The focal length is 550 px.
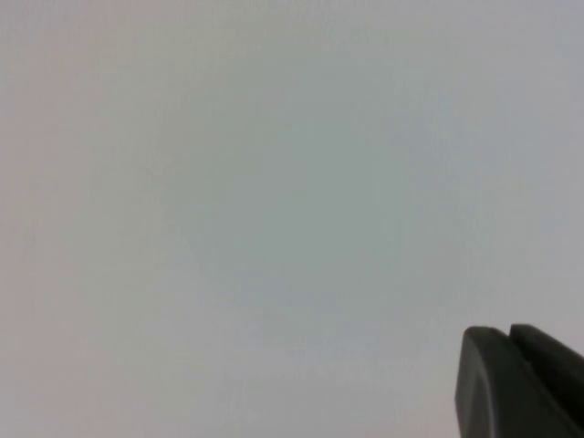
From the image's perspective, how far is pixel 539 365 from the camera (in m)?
0.093

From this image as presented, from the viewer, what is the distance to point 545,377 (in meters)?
0.091

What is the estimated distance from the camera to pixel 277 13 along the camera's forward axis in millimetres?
464

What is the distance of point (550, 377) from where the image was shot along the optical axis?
9.0 cm

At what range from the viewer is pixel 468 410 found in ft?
0.360

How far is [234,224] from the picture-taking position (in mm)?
506

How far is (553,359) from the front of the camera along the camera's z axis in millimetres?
94
